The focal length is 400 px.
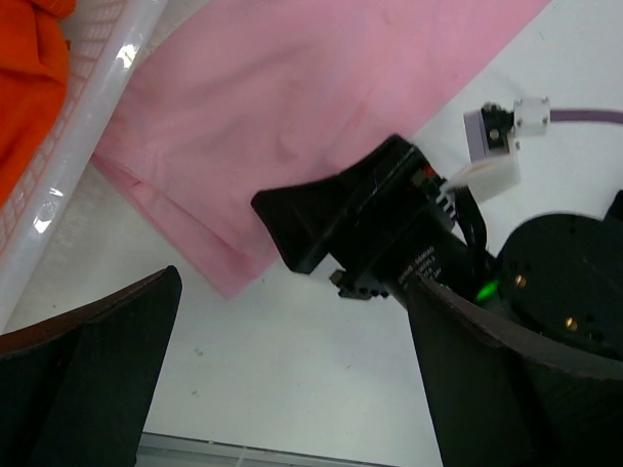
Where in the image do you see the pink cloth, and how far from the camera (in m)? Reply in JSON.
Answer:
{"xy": [289, 108], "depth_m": 0.326}

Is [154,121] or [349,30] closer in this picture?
[154,121]

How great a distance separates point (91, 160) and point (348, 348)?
0.298 meters

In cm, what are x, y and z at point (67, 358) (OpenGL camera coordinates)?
(-5.0, -2.6, -8.2)

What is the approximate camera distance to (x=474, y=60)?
1.291ft

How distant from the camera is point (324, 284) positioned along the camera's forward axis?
0.388m

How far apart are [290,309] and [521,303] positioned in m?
0.250

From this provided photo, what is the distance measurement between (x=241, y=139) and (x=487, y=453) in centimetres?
27.7

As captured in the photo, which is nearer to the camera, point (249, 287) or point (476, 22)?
point (249, 287)

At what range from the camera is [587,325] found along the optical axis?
145 millimetres

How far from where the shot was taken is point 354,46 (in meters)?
0.336

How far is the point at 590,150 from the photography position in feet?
1.685

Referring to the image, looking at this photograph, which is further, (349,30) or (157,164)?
(349,30)

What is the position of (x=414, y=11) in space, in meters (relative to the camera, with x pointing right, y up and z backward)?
(0.091, 0.196, -0.351)

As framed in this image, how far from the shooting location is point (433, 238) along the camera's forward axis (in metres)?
0.239

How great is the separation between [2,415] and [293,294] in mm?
314

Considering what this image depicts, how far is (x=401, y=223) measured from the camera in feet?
0.770

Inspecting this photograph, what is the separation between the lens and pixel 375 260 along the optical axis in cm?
24.2
